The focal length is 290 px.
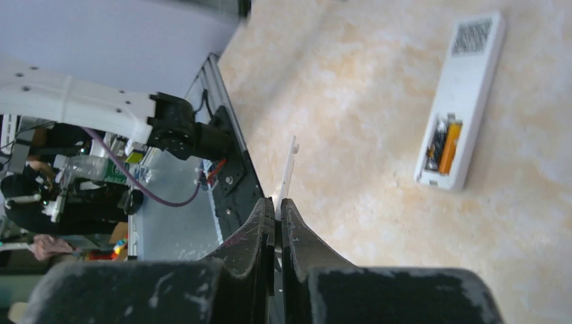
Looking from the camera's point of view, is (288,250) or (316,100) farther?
(316,100)

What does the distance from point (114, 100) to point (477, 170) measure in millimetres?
441

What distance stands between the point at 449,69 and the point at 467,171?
0.294ft

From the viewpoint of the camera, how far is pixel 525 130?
0.218 metres

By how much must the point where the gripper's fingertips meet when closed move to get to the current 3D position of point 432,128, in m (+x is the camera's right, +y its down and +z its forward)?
(0.131, -0.051, 0.103)

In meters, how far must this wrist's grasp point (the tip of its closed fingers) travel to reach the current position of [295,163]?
0.257

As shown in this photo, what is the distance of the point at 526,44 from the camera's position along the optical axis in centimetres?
23.0

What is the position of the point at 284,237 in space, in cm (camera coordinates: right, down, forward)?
(-0.1, 2.4, 9.5)

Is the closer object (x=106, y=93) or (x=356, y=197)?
(x=356, y=197)

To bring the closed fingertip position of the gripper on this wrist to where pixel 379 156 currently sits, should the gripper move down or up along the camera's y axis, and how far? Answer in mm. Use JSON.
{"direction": "up", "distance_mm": 28}

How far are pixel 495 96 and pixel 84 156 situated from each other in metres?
0.892

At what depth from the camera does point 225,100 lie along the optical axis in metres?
0.612

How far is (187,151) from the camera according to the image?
1.597 feet

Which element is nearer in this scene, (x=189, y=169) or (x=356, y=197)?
(x=356, y=197)

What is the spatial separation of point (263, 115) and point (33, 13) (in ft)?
1.638

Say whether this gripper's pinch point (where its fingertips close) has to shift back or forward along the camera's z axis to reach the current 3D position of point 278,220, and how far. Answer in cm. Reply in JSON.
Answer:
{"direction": "back", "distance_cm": 3.5}

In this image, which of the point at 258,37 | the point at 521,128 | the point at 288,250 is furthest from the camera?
the point at 258,37

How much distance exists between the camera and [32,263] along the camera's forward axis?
14.247 feet

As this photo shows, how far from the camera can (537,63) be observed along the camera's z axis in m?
0.222

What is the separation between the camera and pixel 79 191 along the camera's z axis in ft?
7.956

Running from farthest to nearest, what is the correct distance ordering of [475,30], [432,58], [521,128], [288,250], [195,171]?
[195,171] → [432,58] → [475,30] → [521,128] → [288,250]

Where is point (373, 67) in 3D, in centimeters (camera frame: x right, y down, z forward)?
(10.2, -11.3, 34.1)

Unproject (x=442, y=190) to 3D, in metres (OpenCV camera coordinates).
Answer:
(0.137, 0.023, 0.254)

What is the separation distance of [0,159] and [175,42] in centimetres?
53.0

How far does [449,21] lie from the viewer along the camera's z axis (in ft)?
0.927

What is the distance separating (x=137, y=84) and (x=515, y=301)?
802 millimetres

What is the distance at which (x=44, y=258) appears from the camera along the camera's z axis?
2777 mm
